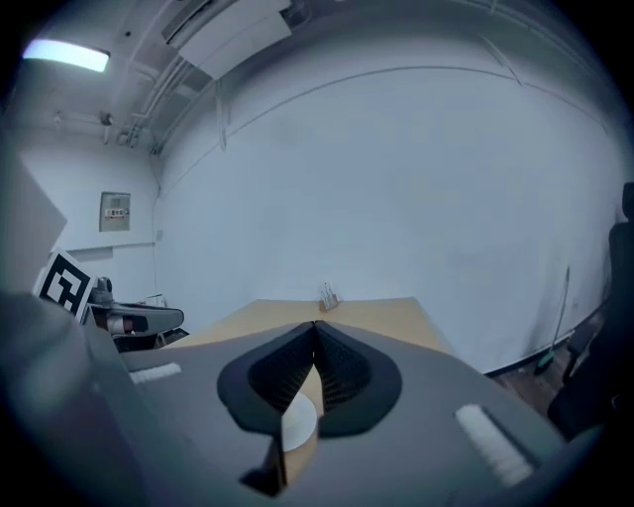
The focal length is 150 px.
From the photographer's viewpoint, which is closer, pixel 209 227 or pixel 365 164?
pixel 365 164

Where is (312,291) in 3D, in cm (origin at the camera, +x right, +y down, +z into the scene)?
(-2.6, 22.9, 82.9)

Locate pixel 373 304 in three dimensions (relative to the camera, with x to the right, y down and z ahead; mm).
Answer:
(270, 253, 664)

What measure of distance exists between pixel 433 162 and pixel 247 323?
3.991ft

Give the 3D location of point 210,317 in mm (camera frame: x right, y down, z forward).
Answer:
(-1051, 653, 1224)

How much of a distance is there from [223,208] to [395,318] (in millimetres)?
1313

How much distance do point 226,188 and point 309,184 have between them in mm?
722

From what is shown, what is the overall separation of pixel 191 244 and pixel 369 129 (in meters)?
1.760

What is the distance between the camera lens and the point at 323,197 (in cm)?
77.1

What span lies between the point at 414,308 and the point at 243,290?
3.497ft

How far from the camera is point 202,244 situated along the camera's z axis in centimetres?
117.5

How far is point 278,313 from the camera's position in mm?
731

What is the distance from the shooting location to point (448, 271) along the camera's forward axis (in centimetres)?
58.5

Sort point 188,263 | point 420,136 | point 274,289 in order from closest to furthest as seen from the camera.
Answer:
point 420,136 < point 274,289 < point 188,263

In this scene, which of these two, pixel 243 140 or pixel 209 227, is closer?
pixel 243 140

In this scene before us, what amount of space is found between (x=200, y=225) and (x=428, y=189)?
1.715 m

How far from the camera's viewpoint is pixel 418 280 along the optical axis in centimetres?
63.9

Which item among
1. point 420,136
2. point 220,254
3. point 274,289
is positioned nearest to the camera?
point 420,136

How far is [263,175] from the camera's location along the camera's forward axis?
2.944 feet

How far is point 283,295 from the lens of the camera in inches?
35.34

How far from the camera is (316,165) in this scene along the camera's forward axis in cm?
77.0

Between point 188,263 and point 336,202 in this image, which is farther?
point 188,263

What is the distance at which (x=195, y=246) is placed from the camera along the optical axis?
4.013ft
